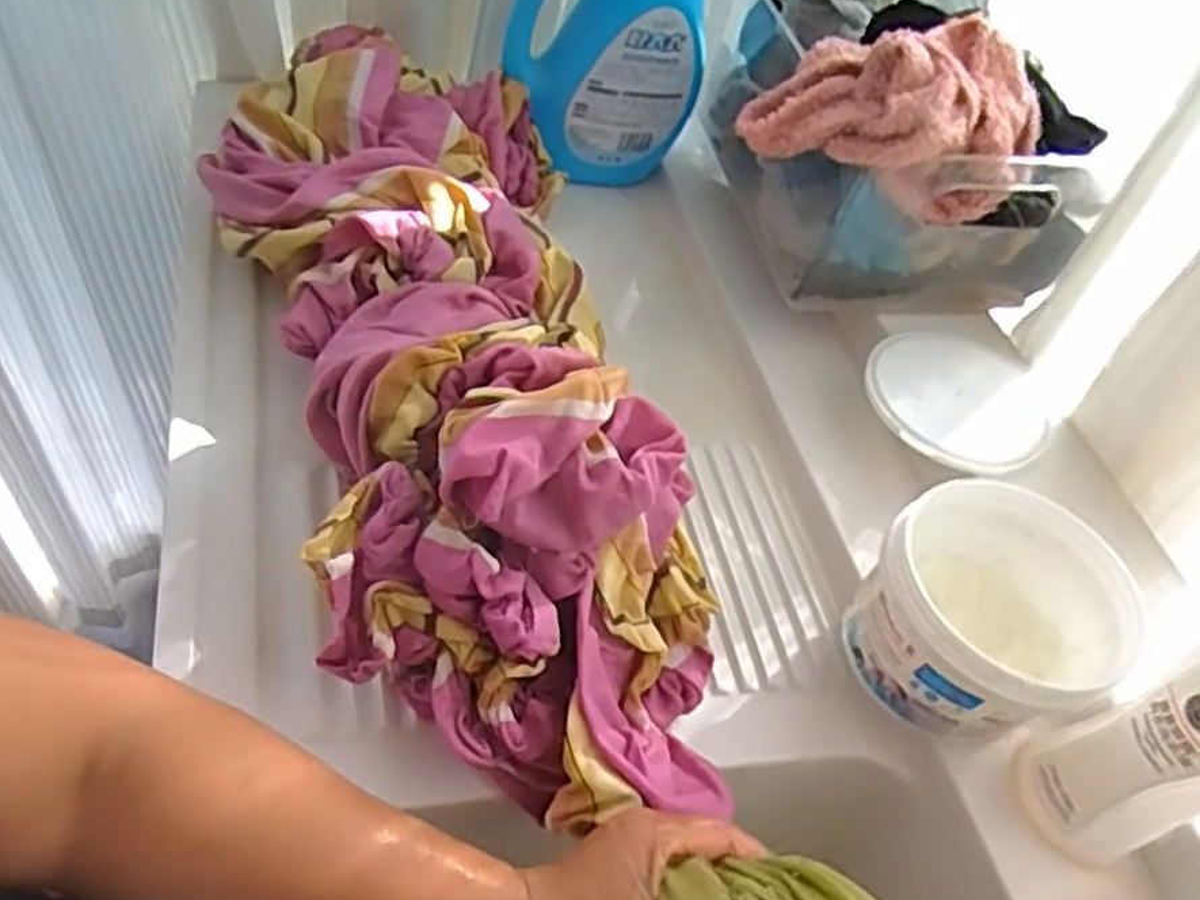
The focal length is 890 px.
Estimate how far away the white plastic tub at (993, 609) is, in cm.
49.5
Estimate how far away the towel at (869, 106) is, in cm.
57.9
